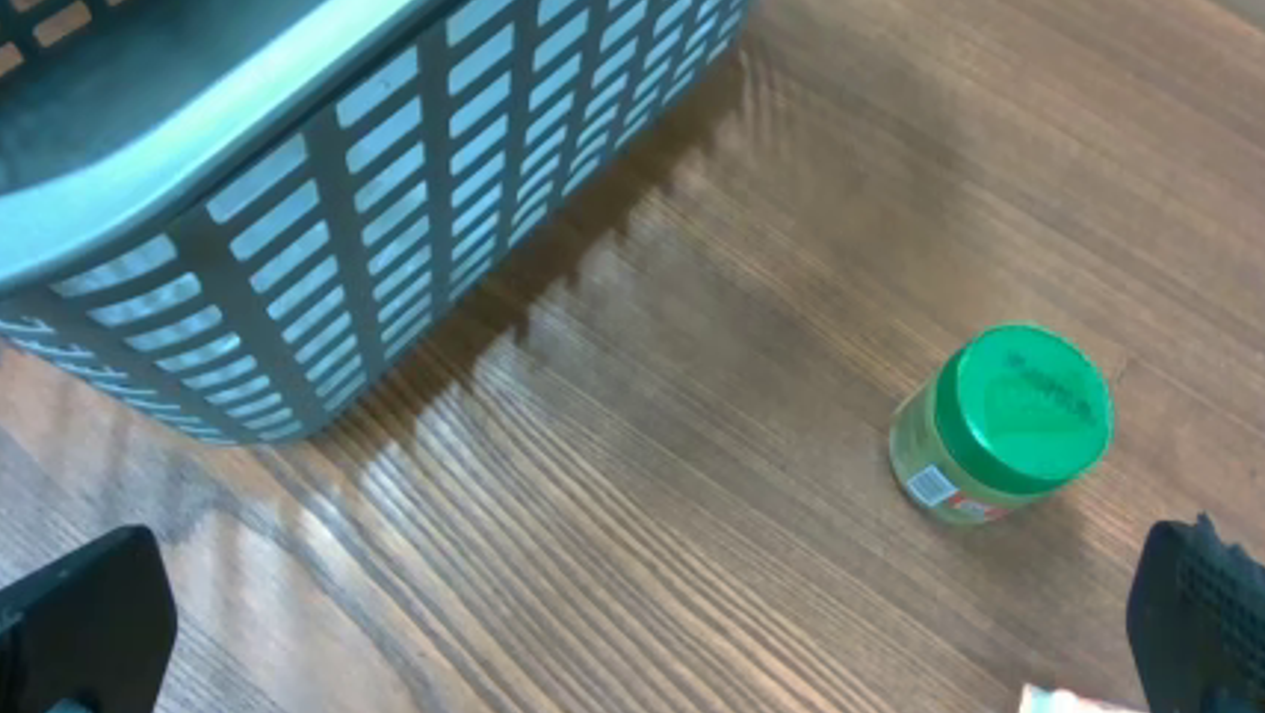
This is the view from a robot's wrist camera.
how far away is the jar from the camera in this shot
14.7 in

Can you estimate how wide the jar actually is?
2.4 in

I'd like the real length of the jar, please.
3.9 in

